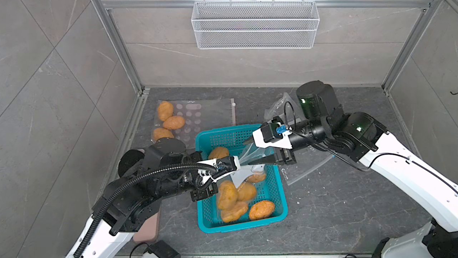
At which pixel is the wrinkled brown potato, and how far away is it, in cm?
(165, 108), 108.5 cm
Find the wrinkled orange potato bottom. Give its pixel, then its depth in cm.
(262, 210), 80.9 cm
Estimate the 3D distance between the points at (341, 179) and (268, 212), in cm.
30.9
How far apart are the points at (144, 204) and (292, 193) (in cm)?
59.0
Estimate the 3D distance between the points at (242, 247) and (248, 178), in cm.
20.8
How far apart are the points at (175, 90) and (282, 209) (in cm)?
74.8
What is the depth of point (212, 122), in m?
1.102
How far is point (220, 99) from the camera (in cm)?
119.2
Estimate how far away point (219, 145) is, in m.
0.994
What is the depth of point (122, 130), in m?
1.141
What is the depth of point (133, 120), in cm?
115.5
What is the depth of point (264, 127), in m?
0.559
